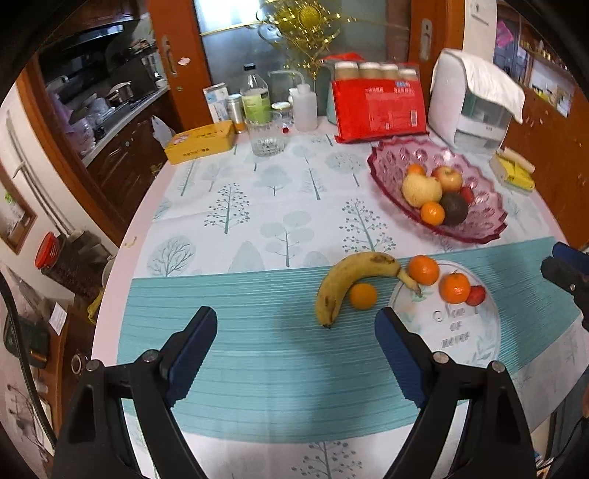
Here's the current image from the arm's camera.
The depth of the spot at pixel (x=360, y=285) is 10.4 inches.
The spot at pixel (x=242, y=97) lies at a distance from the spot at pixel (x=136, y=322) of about 21.8 inches.
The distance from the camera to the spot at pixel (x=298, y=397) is 8.6 inches.
